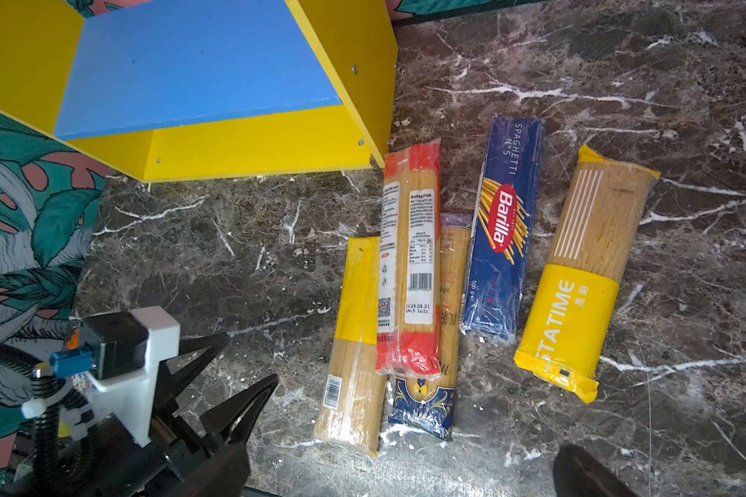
Q: Poking the yellow-topped bag near [569, 316] so it moves away from the image's vertical centre line: left or right side?
A: left
Q: To grab the yellow-topped bag near [569, 316], should the gripper move toward the right or left side of the image?
A: right
Q: Moving the Barilla box near [514, 150] away from the photo's centre by pulling: which side is the puller on, right or left?
A: right
